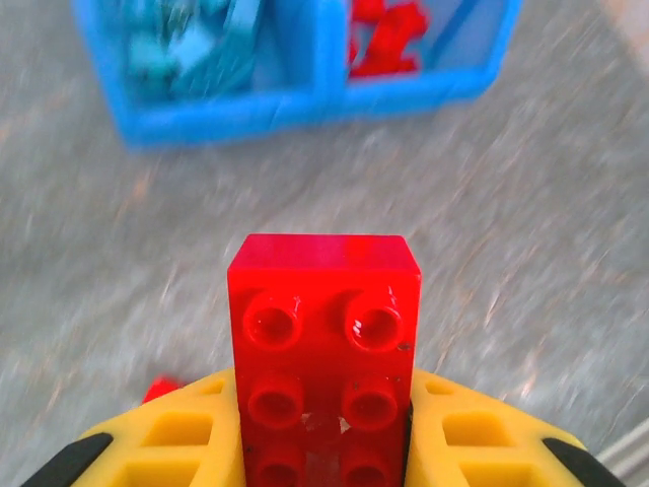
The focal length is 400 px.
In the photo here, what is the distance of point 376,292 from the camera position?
6.7cm

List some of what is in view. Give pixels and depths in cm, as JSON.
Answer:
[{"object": "red brick", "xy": [325, 345], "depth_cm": 7.0}]

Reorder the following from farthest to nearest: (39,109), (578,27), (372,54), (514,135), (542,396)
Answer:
(578,27)
(514,135)
(372,54)
(542,396)
(39,109)

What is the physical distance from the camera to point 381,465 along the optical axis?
0.071 metres

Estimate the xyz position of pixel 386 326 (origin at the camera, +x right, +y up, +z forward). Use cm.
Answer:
(1.2, -1.4, 6.9)

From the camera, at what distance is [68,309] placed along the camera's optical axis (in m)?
0.285

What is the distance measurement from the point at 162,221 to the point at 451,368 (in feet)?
0.863

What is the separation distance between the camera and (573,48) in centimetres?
44.8

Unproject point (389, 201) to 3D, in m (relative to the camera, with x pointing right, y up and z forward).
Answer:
(0.063, 0.038, 0.356)

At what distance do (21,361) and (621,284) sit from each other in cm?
51.0

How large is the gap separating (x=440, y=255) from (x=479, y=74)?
156 millimetres

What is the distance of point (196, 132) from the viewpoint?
29.9 centimetres

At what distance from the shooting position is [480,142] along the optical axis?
39.1cm

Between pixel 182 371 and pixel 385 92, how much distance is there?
0.865 ft

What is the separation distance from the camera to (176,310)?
29.9 cm

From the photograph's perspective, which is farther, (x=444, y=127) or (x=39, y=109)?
(x=444, y=127)

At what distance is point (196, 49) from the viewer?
1.014ft

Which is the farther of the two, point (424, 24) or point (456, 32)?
point (424, 24)
